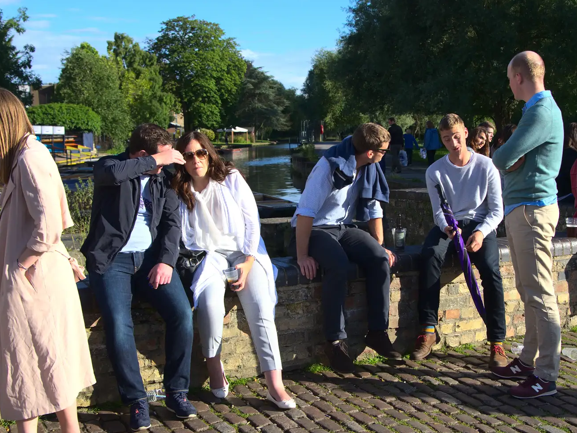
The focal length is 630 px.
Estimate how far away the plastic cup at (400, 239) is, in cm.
535.2
